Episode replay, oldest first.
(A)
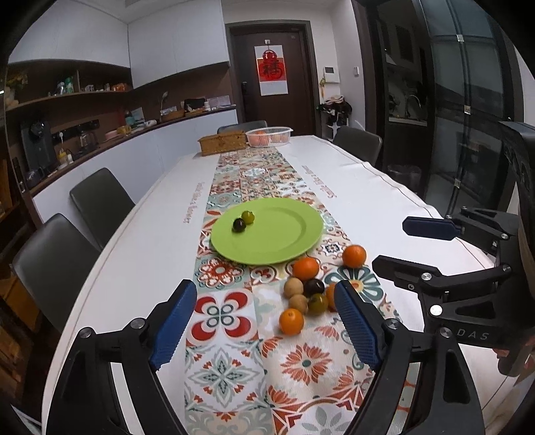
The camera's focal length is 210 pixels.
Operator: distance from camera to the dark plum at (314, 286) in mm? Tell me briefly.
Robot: The dark plum at (314, 286) sits about 266 mm away.
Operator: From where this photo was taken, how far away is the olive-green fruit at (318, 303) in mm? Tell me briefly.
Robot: It's 242 mm away.
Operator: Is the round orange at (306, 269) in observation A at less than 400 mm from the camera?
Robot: yes
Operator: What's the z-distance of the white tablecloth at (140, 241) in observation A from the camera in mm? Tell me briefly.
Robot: Depth: 450 mm.
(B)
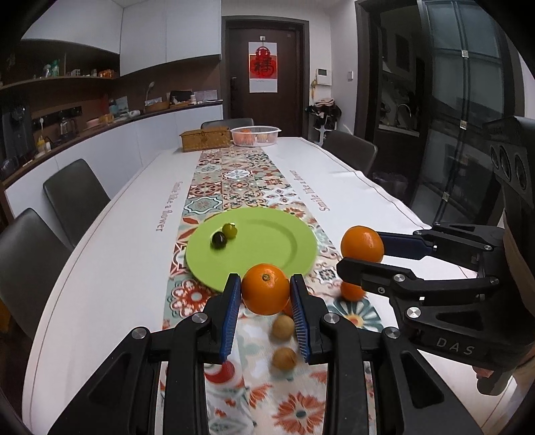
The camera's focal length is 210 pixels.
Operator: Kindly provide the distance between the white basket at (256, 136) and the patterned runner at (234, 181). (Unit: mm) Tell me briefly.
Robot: Estimated: 462 mm.
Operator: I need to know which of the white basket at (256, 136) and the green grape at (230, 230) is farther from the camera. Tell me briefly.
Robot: I think the white basket.
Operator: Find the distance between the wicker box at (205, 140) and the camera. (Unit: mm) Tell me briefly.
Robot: It's about 958 mm away.
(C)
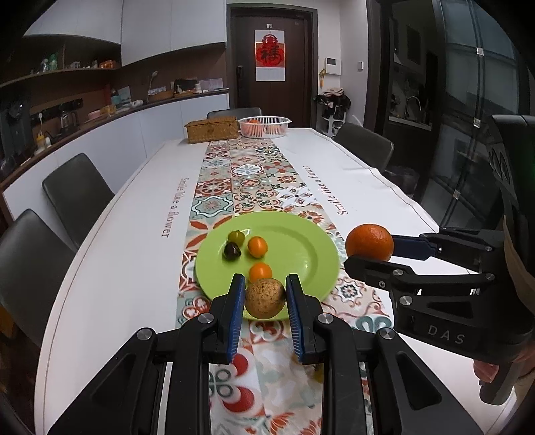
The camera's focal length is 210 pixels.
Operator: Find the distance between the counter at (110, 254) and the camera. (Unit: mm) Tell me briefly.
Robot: Roughly 338 mm from the viewpoint.
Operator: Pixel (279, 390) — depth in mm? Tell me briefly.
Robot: It's 174 mm away.
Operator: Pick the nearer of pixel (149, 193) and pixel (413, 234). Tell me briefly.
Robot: Pixel (413, 234) is closer to the camera.
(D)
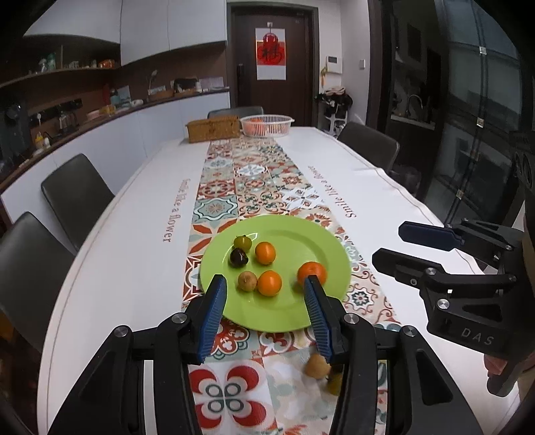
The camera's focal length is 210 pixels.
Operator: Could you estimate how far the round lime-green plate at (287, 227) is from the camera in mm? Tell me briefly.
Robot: It's roughly 363 mm from the lens.
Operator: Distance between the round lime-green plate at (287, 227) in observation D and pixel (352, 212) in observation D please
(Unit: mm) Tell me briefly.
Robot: About 167 mm, straight-line.
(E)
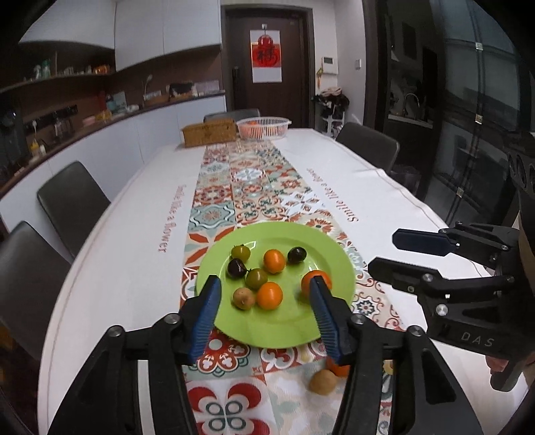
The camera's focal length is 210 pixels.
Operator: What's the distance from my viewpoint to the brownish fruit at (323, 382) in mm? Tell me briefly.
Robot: I'd estimate 155 mm.
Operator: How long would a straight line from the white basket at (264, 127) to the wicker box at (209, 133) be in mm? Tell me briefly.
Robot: 255 mm or so.
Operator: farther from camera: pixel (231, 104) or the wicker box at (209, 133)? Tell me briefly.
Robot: My answer is pixel (231, 104).
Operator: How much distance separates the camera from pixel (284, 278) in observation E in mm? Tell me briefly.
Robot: 288 mm.
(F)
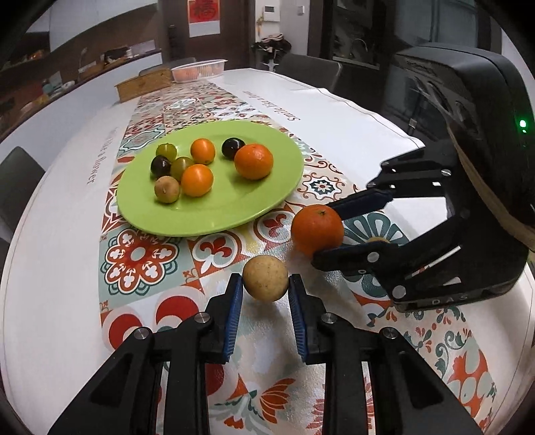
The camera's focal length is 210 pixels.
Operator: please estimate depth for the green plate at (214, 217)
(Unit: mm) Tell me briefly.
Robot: Depth: 166 mm.
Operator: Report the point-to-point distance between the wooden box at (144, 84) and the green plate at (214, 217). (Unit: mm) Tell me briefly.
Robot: roughly 912 mm
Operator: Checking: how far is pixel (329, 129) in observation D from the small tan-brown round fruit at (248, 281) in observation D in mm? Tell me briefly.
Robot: I get 2169 mm.
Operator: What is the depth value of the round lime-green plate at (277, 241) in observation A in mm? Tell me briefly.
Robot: It's about 383 mm away.
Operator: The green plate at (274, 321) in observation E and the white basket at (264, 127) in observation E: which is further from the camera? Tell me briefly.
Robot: The white basket lies farther out.
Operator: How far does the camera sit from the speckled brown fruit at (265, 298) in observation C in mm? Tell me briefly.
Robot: 111 mm, roughly.
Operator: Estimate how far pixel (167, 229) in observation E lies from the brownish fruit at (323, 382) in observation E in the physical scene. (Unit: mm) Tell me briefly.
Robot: Best guess: 387 mm.
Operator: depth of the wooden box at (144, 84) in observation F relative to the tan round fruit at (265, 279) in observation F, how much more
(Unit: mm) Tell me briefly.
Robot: It's 510 mm farther away.
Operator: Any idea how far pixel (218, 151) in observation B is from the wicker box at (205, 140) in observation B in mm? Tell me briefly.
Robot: Roughly 108 mm.
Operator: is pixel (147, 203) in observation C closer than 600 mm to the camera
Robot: yes
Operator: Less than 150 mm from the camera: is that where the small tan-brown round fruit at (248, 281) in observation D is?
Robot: no
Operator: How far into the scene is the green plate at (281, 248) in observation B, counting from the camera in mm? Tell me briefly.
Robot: The depth is 354 mm.
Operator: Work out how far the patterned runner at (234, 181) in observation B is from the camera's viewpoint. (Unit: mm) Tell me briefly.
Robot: I'd say 611 mm.
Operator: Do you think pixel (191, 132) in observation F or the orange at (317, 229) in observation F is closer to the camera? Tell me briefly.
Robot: The orange at (317, 229) in observation F sits closer.
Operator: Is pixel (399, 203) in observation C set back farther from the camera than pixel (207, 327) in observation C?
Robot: yes
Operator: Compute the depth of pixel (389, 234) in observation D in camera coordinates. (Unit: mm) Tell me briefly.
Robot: Somewhere near 363 mm.
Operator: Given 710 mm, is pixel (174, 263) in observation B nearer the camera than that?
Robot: yes
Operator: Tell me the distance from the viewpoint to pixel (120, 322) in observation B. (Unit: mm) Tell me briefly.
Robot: Roughly 223 mm from the viewpoint.
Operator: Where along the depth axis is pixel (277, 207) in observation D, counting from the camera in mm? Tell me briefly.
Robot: It's 443 mm away.
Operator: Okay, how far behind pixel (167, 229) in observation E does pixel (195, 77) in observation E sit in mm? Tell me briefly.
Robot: 1163 mm farther.
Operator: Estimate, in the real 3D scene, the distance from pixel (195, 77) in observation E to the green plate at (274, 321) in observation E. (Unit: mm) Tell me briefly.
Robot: ~2206 mm
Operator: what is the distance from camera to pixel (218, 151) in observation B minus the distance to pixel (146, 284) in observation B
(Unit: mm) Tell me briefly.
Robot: Roughly 662 mm.
